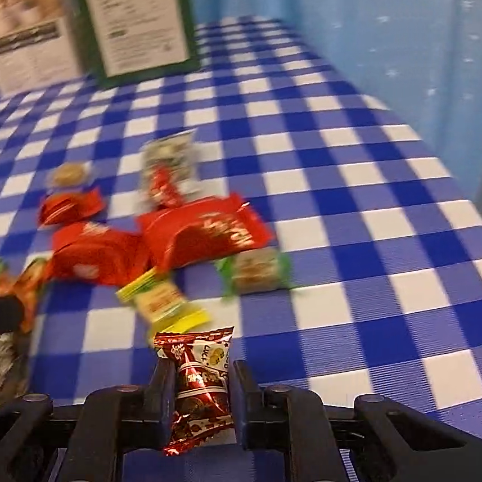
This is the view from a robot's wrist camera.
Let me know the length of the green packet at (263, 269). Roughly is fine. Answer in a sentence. I'd put the green packet at (263, 269) at 39 millimeters.
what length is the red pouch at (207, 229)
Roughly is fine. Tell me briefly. Roughly 66 millimeters at its longest.
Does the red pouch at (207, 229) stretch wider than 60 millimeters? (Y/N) N
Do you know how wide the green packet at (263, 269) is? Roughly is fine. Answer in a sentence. My estimate is 23 millimeters.
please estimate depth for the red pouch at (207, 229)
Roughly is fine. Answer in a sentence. Its depth is about 227 millimeters.
